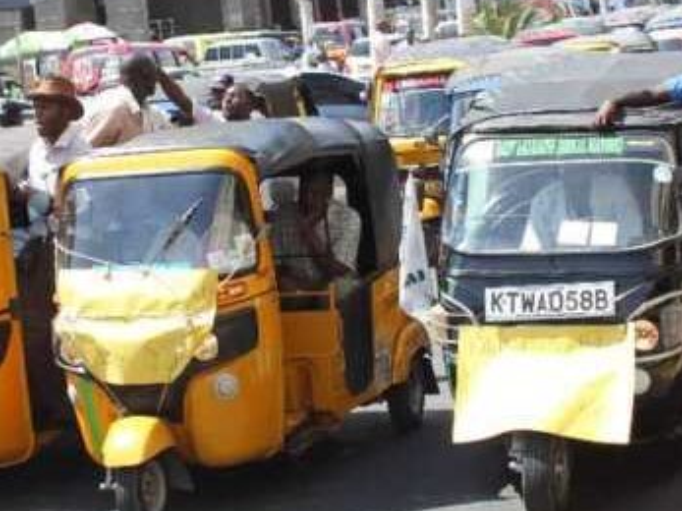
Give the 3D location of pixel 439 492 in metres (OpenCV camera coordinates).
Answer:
(0.49, 1.18, 9.51)

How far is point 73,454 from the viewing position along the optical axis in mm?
11227

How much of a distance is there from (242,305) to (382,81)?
11.5m

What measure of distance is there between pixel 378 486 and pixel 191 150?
78.1 inches

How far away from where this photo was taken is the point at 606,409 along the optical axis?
8.45 meters

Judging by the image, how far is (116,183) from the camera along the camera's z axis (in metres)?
9.44

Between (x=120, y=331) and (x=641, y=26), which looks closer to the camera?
(x=120, y=331)

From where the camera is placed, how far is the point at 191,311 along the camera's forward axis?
9.03 meters

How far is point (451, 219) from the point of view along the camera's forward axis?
30.3 ft

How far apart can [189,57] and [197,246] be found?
32.2m

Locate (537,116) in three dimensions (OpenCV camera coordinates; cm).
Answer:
(95, -67, 927)

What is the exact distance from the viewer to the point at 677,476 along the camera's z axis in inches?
370

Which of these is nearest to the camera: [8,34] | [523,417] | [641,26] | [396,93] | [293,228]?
[523,417]

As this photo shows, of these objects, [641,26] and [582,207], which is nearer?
[582,207]

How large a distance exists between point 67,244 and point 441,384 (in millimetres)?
4226

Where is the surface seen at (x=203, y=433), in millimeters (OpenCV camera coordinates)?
(-661, 855, 9136)

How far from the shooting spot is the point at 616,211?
891 centimetres

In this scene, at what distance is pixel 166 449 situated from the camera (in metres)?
9.08

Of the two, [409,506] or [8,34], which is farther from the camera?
[8,34]

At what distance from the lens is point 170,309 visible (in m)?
9.07

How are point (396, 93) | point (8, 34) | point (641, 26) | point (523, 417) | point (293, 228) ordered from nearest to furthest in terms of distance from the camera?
point (523, 417)
point (293, 228)
point (396, 93)
point (641, 26)
point (8, 34)

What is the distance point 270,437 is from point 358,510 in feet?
1.83

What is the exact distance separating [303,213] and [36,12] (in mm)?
65546
